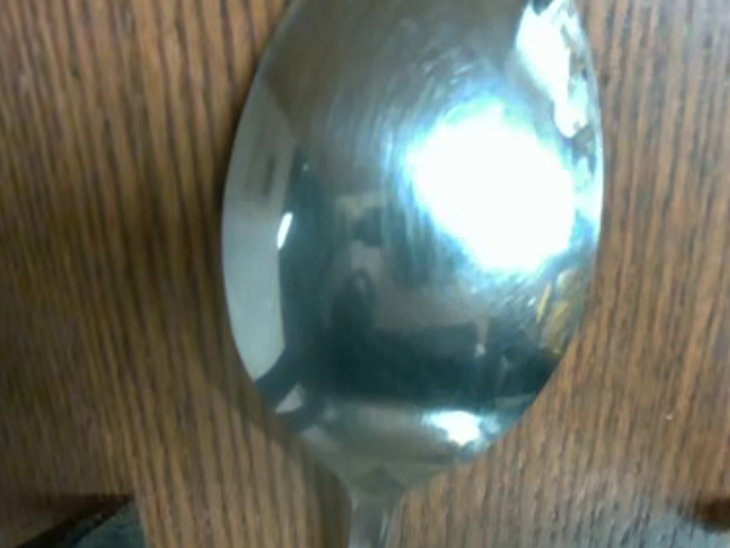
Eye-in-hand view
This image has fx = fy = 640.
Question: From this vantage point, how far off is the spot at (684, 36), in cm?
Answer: About 7.3 cm.

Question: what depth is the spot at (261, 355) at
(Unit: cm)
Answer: About 8.1 cm from the camera.

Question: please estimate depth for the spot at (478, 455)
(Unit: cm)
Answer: The spot at (478, 455) sits about 9.3 cm away.

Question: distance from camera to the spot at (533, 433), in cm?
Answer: Its depth is about 9.1 cm.

